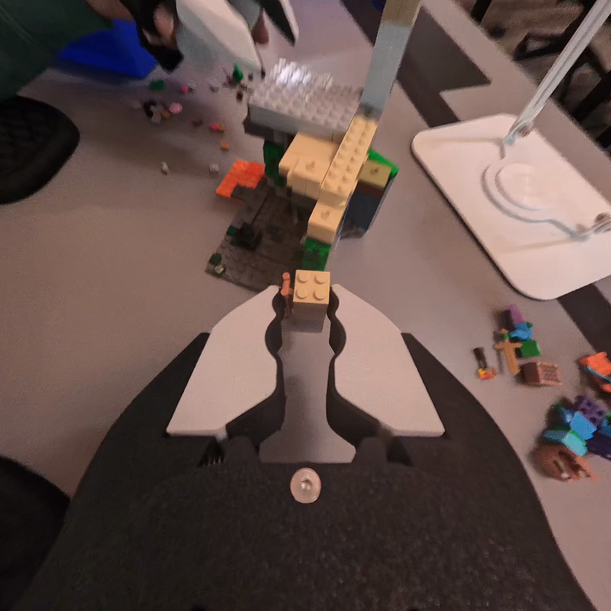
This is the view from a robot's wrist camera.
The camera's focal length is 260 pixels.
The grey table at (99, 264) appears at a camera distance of 21.6 cm.
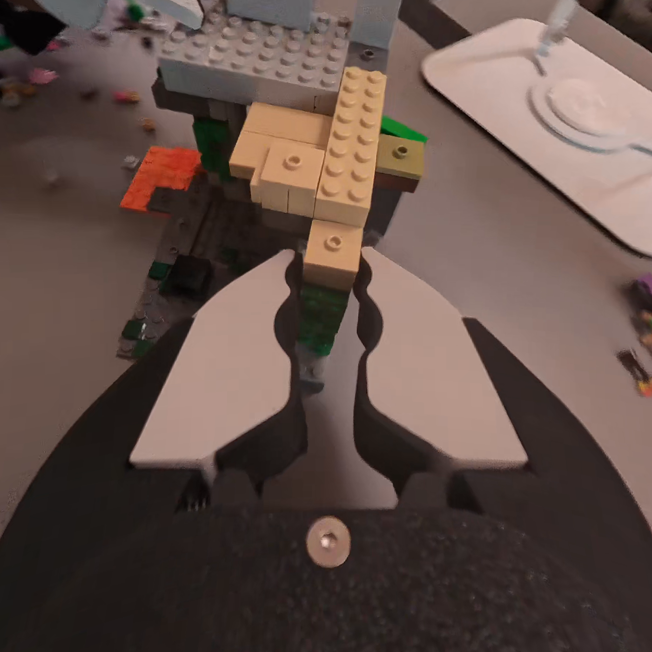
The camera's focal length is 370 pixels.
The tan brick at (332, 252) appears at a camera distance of 10.9 cm.
